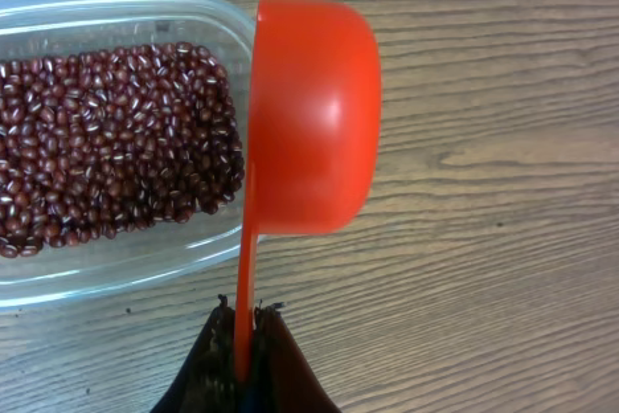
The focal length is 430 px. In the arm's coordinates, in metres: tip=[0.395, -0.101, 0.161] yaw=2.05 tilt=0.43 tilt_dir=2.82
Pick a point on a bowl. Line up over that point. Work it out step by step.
Bowl: pixel (64, 21)
Going straight down, the gripper lands at: (176, 206)
Error right in the image: about -0.045 m
Error up in the image: about 0.082 m
Image right, in the arm's axes = (cos(yaw), sin(yaw)) = (cos(2.05), sin(2.05)) = (-0.461, 0.887)
Image up, in the arm's axes = (-sin(yaw), cos(yaw)) = (-0.887, -0.461)
Move = error right * image right + error up * image up = -0.045 * (-0.461, 0.887) + 0.082 * (-0.887, -0.461) = (-0.052, -0.078) m
Target = tip + move = (0.395, -0.101) + (-0.052, -0.078) = (0.343, -0.179) m
Distance to move = sqrt((-0.052)^2 + (-0.078)^2) = 0.094 m
Lined up before moving (within 0.02 m)? 0.094 >= 0.02, so no
